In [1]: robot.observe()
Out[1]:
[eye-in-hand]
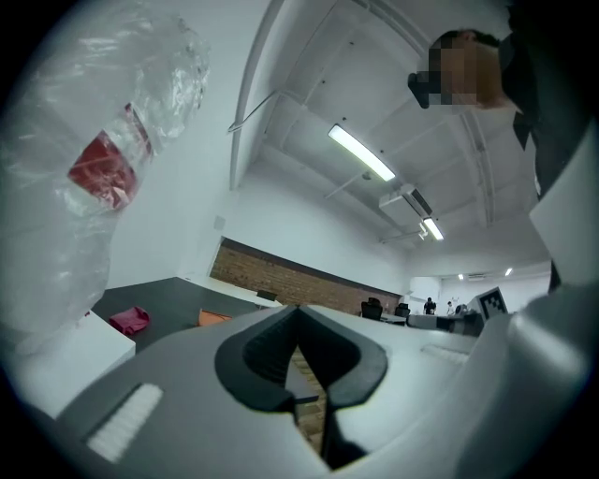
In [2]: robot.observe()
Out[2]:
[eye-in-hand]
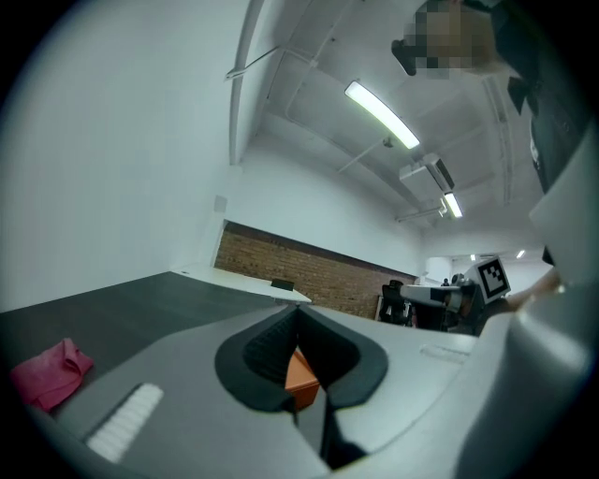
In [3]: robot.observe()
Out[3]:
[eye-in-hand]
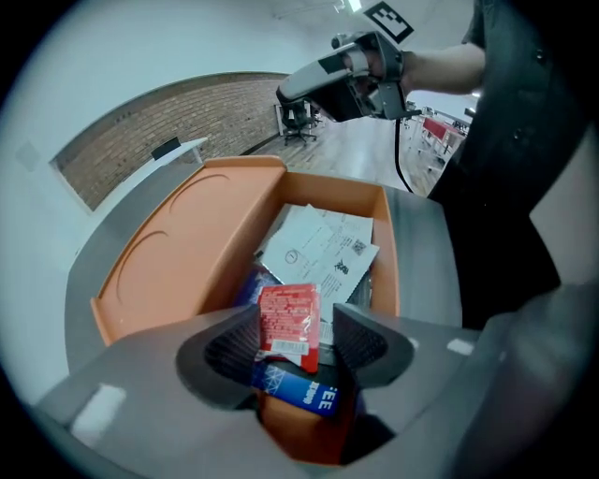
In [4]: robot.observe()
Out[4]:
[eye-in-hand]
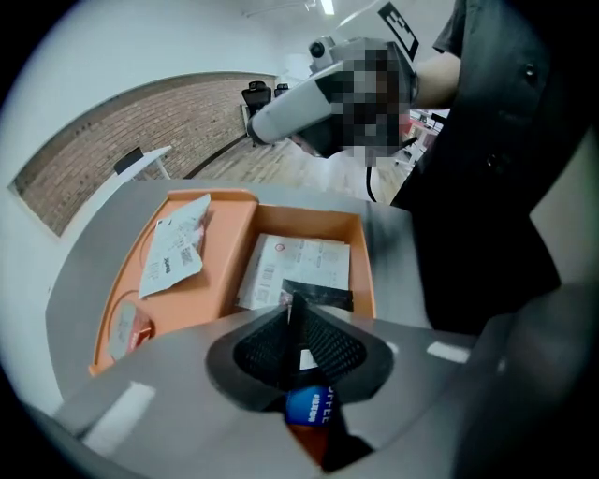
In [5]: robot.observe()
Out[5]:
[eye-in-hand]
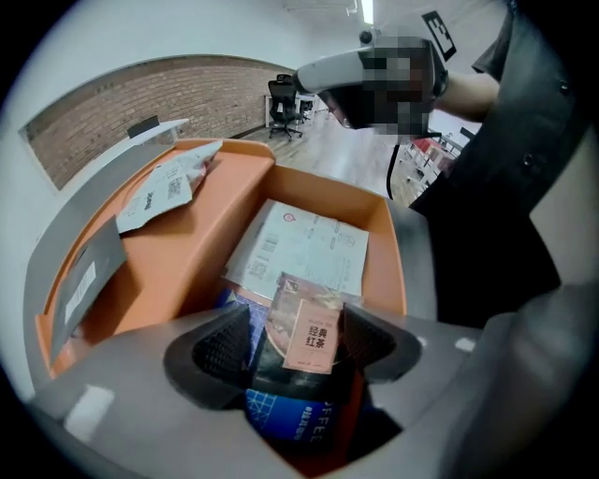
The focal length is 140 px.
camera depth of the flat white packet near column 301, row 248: 13 cm.
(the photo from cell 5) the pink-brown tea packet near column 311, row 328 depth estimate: 9 cm.
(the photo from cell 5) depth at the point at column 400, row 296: 8 cm.
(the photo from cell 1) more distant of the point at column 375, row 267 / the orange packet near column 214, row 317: The point at column 375, row 267.
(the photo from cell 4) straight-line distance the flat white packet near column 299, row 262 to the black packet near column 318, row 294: 4 cm.
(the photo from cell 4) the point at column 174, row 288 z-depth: 9 cm.
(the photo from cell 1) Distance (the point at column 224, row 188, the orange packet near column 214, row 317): 161 cm.
